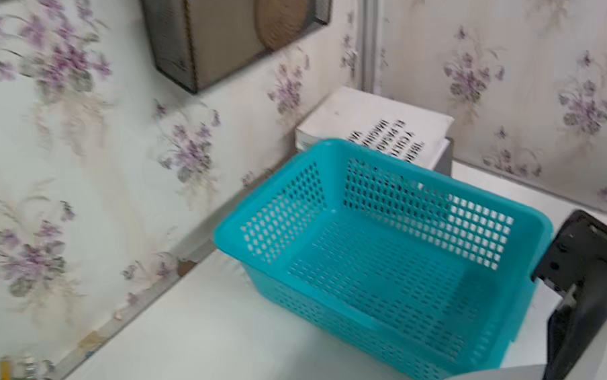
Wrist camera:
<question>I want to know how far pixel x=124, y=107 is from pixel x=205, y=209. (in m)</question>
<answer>0.196</answer>
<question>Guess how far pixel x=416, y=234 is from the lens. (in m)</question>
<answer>0.662</answer>
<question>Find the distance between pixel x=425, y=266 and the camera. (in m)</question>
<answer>0.623</answer>
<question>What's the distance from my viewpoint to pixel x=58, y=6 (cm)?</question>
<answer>48.7</answer>
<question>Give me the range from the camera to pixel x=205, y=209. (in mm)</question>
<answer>714</answer>
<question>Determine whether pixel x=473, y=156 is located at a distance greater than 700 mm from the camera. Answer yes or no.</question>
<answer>yes</answer>
